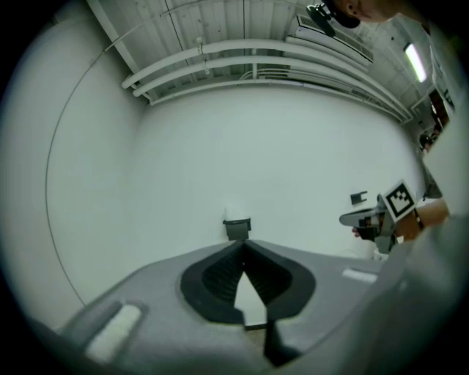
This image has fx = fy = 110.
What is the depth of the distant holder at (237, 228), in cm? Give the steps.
Real size ~ 16.4 cm
Opposite edges: (225, 230), (249, 229)
Size in the image = sqrt((249 - 225)**2 + (230 - 229)**2) = 24 px
Depth = focal length * real size / size in the image = 110 * 16.4 / 24 = 75.2 cm
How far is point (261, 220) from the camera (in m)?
0.82
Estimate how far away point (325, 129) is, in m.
0.97
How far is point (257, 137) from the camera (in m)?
0.97
